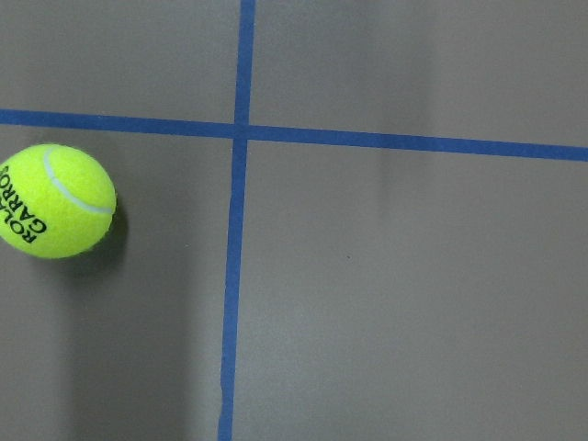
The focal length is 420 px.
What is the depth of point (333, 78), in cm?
29.7
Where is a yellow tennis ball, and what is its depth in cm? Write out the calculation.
Pixel: (58, 197)
Edges: (57, 144), (57, 257)
Span in the image = 257 - 144 = 113 px
Physical span: about 6.7 cm
Distance from the camera = focal length * physical span / span in the image = 420 * 6.7 / 113 = 24.9 cm
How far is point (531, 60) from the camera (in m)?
0.304
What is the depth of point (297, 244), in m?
0.304
